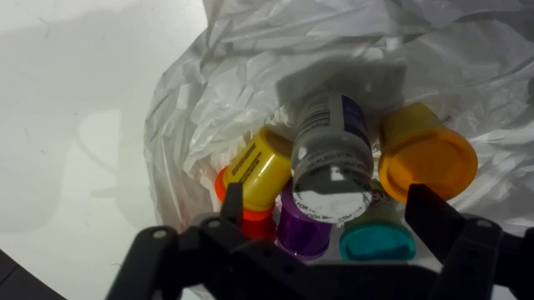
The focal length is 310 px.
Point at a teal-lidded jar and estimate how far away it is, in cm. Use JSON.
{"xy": [377, 241], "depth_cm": 21.1}
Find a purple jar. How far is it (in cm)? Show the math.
Position in the image: (302, 233)
Endpoints: (281, 209), (322, 254)
Apparent span = sqrt((322 - 281)^2 + (254 - 209)^2) = 61 px
Real span ≈ 5.0 cm
Depth = focal length * real span / apparent span = 310 * 5.0 / 61 = 25.4 cm
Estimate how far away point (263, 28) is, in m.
0.143
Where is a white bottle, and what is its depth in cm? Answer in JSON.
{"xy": [333, 146], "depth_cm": 15.7}
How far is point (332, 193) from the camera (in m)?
0.153
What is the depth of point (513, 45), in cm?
17.5
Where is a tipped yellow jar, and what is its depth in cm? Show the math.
Position in the image: (260, 166)
Endpoints: (232, 160), (282, 187)
Apparent span = sqrt((282 - 232)^2 + (187 - 160)^2) = 57 px
Real span ≈ 4.1 cm
Depth = focal length * real span / apparent span = 310 * 4.1 / 57 = 22.3 cm
